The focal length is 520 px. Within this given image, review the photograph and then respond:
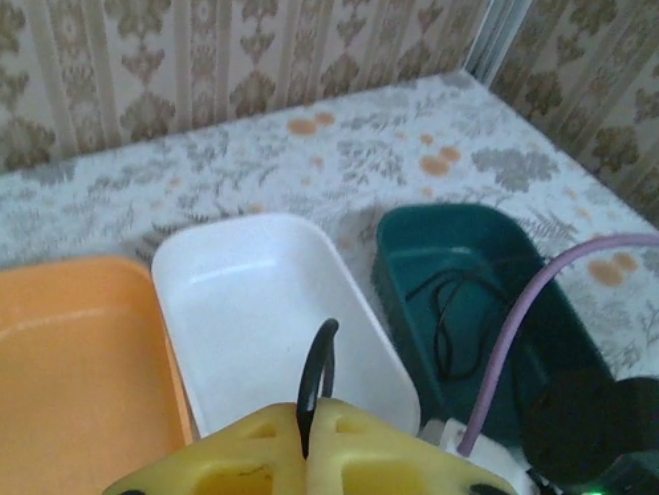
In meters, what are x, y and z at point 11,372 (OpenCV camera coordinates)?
(-0.259, 0.101, 0.403)

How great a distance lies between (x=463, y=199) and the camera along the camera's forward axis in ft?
2.143

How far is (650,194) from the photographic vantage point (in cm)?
74.1

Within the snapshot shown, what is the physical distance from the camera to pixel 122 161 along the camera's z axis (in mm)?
581

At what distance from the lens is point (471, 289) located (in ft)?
1.832

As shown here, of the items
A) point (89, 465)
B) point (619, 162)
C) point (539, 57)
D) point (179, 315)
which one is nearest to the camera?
point (89, 465)

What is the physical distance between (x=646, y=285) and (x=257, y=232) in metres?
0.458

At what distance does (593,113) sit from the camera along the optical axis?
0.771 meters

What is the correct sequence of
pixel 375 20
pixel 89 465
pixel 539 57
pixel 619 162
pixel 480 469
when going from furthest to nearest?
pixel 539 57
pixel 619 162
pixel 375 20
pixel 89 465
pixel 480 469

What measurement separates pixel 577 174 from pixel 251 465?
76.5 centimetres

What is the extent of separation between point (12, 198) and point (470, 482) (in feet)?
1.889

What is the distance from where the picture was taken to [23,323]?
1.389 ft

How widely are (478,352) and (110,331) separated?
0.343 metres

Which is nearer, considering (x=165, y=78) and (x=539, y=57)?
(x=165, y=78)

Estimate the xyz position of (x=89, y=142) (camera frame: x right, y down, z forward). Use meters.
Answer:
(-0.281, -0.123, 0.584)

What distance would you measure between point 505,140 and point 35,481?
691mm

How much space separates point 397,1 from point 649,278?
47.0cm

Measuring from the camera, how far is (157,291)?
1.324ft

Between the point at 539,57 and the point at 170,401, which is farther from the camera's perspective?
the point at 539,57

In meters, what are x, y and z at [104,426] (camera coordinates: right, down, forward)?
(-0.177, 0.140, 0.394)

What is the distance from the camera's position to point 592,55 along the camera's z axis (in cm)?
74.3

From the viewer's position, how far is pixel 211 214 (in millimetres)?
558

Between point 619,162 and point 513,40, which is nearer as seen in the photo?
point 619,162
